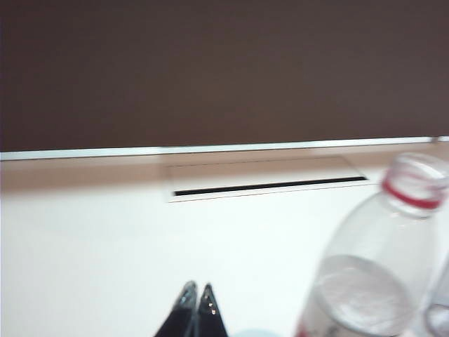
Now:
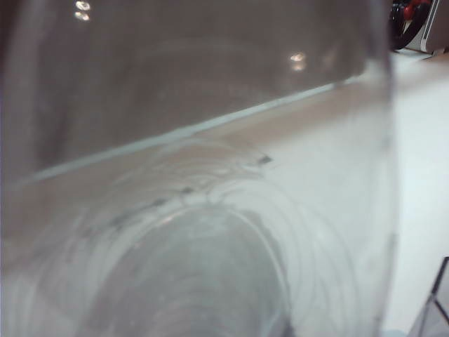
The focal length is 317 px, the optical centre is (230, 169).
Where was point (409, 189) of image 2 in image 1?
out of view
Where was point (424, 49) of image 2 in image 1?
out of view
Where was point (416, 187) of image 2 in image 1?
out of view
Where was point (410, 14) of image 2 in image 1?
out of view
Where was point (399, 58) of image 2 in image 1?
out of view
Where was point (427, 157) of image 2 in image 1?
out of view
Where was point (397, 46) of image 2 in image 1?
out of view
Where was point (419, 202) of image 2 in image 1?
out of view
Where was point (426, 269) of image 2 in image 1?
out of view
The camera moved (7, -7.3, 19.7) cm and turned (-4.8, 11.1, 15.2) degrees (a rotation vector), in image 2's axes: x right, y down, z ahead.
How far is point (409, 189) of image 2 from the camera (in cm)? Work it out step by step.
Same point in image 1: out of view, so can't triangulate
Estimated depth ≈ 39.5 cm
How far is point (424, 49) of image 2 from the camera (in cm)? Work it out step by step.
Same point in image 1: out of view, so can't triangulate
Estimated depth ≈ 82.6 cm
